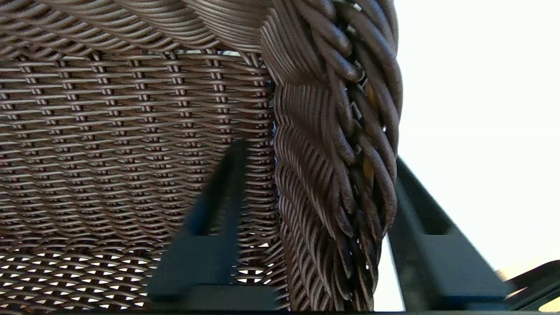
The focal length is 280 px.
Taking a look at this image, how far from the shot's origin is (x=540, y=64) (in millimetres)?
167

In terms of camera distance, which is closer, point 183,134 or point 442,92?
point 183,134

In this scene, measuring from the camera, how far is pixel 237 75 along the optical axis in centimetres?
12.3

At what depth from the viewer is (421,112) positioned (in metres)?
0.180

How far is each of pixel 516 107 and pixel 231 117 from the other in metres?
0.179

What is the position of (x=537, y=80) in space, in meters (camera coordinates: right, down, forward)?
(0.156, -0.048, 0.171)

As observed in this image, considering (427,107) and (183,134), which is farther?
(427,107)

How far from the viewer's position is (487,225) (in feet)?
0.689

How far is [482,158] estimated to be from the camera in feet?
0.628

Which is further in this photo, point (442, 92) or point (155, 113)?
point (442, 92)

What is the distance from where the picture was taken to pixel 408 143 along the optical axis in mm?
188

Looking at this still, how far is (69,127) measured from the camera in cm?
13.5

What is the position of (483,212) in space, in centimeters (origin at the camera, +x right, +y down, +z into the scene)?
(14.9, 3.9, 20.6)

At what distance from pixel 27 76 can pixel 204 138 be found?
0.089 metres

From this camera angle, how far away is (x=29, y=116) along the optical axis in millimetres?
136

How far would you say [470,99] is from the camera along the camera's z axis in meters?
0.176

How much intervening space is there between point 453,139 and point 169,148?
177mm

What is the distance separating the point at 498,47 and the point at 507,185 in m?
0.096

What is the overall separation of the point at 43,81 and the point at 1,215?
0.264 feet

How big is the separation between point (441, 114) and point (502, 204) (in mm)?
87

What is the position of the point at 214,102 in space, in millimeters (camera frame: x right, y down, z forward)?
(-31, -27, 133)
